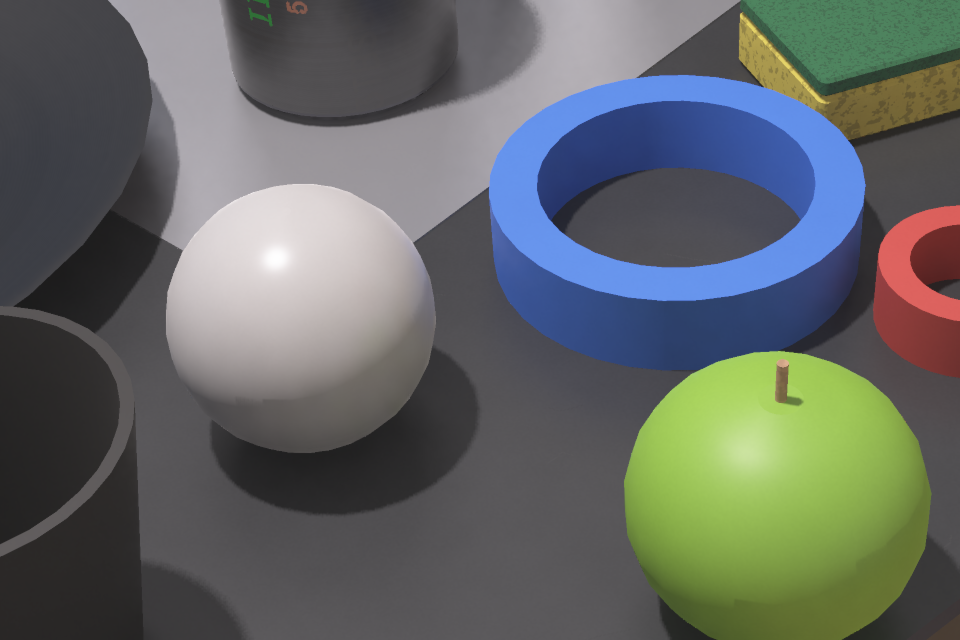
depth of the ball near (300,318): 17.2 inches
pixel (887,288) depth (from camera): 19.2 inches
pixel (706,360) z distance from camera: 19.4 inches
farther target (pixel (891,480), pixel (229,207)): pixel (229,207)
pixel (180,34) z-depth: 25.0 inches
the ball near (300,318) ↔ pixel (759,390) distance: 4.3 inches
pixel (180,34) to pixel (891,480) straight line: 13.1 inches
